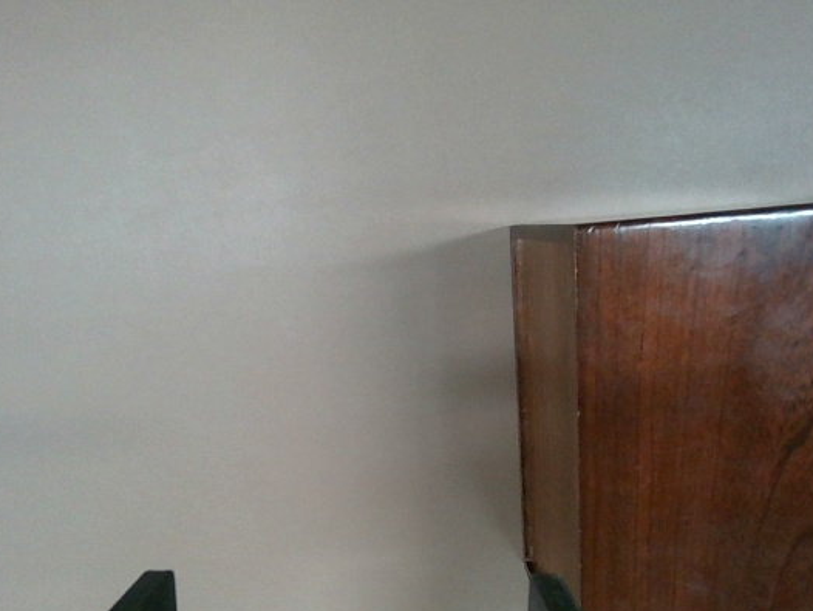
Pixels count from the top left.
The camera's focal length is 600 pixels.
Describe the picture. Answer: A glossy reddish-brown wooden object with a flat front stands out against a plain pale grey surface, with two dark gripper tips at the bottom edge.
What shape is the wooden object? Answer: It is boxy, with flat sides and straight edges.
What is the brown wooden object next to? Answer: It is next to a plain pale grey surface.
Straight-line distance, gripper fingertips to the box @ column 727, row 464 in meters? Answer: 0.308 metres
